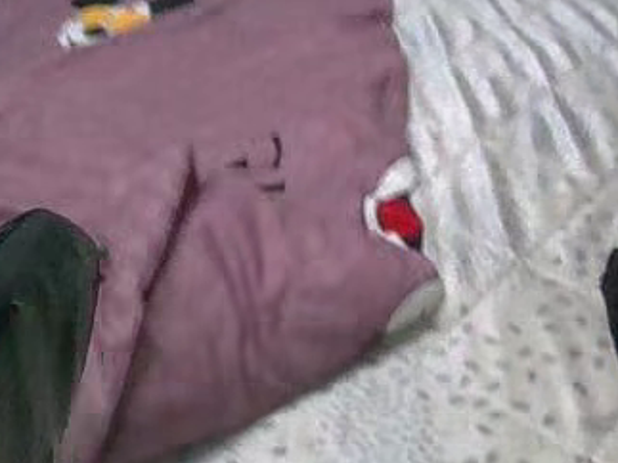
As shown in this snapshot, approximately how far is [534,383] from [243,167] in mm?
235

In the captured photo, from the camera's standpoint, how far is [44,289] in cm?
8.0

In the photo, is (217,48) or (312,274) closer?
(312,274)

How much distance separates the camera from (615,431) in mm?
379

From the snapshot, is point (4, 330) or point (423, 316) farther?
point (423, 316)

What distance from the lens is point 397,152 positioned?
0.530 m

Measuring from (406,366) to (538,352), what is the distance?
7.1cm

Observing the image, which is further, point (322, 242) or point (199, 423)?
point (322, 242)

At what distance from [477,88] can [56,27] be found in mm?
408

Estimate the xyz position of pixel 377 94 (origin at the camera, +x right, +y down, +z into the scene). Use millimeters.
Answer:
(51, -103, 589)

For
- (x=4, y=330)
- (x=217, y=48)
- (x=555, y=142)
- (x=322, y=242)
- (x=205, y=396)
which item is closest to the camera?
(x=4, y=330)

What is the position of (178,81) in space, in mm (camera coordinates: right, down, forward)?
(-108, -124, 642)

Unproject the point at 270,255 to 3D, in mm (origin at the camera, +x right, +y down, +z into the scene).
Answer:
(-20, 12, 405)

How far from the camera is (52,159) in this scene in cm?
55.6

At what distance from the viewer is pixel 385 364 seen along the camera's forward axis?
41.9 centimetres

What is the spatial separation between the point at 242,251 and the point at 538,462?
17.4cm

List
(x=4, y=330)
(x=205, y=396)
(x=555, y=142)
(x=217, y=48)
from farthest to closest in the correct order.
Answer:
(x=217, y=48)
(x=555, y=142)
(x=205, y=396)
(x=4, y=330)

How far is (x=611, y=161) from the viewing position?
0.548m

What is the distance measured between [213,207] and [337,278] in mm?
75

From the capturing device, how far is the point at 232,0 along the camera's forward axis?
75.4 centimetres

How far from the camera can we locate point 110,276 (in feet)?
1.147

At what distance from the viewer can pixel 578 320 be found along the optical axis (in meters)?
0.436

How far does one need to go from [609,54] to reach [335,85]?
24.1cm
